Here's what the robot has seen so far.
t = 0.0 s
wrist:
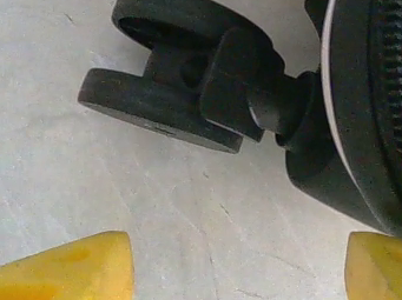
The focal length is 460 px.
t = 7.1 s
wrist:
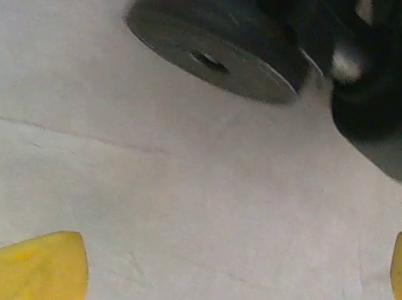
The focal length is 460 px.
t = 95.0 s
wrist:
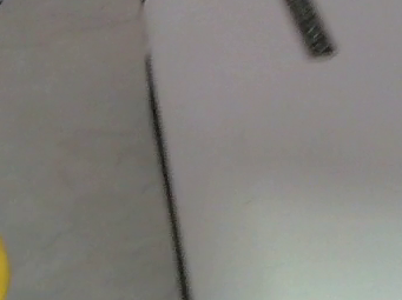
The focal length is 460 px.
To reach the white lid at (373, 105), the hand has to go right.
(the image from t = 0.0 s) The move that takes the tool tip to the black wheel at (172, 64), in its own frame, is 1.9 cm to the left, 1.8 cm up and 5.6 cm forward.
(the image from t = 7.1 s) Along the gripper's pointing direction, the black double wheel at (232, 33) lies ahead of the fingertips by 4.1 cm.
